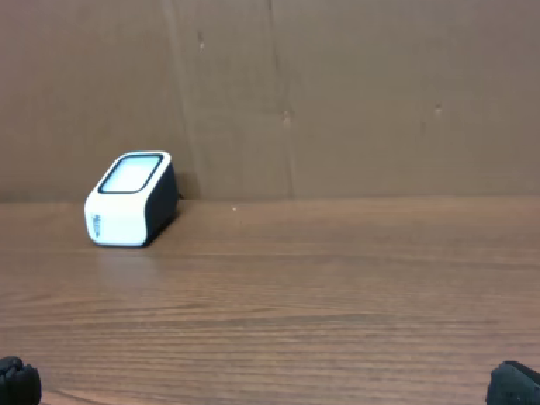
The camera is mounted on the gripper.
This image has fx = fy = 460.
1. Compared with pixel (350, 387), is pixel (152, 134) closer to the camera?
no
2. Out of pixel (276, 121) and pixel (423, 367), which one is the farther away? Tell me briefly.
Pixel (276, 121), by depth.
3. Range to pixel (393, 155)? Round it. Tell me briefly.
Around 60 cm.
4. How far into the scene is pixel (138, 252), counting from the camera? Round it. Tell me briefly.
Somewhere near 57 cm.
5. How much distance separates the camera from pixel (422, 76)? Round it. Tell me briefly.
55 cm, roughly.
